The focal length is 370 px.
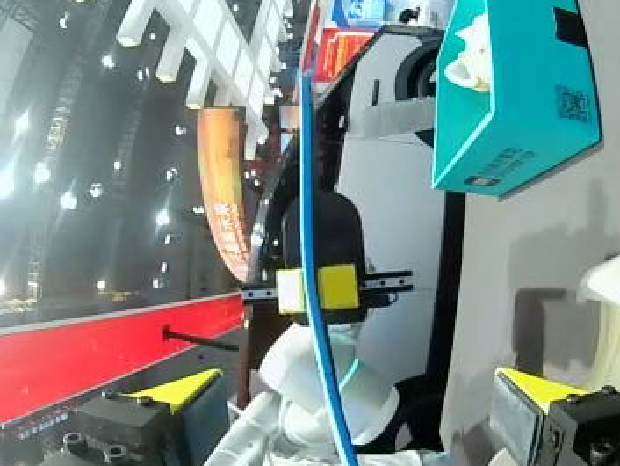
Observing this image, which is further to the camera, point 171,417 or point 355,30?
point 355,30

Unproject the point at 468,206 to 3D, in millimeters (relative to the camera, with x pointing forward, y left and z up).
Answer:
(920, -415, 72)

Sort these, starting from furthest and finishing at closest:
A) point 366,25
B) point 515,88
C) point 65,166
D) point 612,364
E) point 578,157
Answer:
point 366,25, point 65,166, point 578,157, point 515,88, point 612,364

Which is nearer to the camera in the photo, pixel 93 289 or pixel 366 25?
pixel 93 289

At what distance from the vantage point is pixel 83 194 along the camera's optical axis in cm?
510.4

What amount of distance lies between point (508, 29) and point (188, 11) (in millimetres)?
7426

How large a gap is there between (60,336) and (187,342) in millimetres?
2547

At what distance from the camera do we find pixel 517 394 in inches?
3.35

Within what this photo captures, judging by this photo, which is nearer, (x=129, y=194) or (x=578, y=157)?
(x=578, y=157)

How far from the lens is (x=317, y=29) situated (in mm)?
6764

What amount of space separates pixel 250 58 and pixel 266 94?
3.047 ft

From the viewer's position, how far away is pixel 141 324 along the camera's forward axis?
239.58 inches

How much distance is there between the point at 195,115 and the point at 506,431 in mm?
7651

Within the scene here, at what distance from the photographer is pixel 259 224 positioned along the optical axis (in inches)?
112.73

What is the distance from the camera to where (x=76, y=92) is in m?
4.711

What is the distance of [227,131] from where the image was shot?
6.681m

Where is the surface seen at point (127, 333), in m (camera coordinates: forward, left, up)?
(5.813, 3.244, -1.697)

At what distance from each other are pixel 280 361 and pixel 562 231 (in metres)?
0.396

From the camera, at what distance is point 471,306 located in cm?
79.5

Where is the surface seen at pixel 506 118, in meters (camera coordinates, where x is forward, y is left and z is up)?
(0.335, -0.200, 0.121)

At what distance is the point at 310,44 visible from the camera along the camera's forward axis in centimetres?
680.1

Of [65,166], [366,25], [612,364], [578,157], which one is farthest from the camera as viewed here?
[366,25]

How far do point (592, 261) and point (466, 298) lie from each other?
54.6cm
